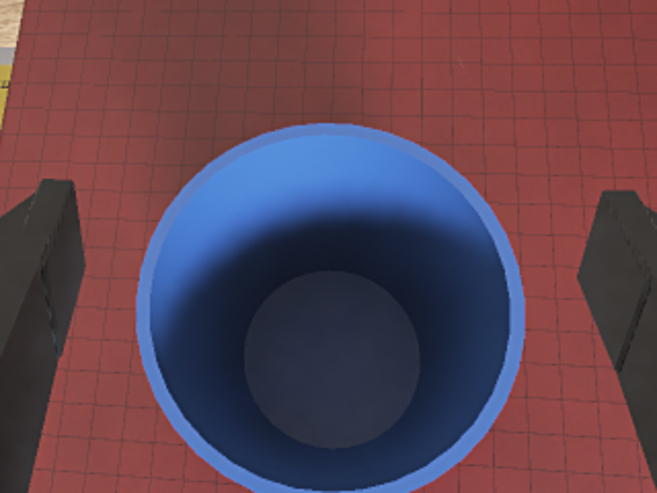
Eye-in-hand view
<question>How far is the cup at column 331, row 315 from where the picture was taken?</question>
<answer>It's roughly 27.2 centimeters from the lens.</answer>
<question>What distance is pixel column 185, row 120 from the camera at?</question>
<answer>Looks like 29.5 centimeters.</answer>
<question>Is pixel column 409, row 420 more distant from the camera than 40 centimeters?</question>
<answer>no</answer>
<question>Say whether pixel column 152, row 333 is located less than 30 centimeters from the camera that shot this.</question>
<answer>yes</answer>
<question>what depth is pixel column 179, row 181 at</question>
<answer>It's about 28.9 centimeters away.</answer>
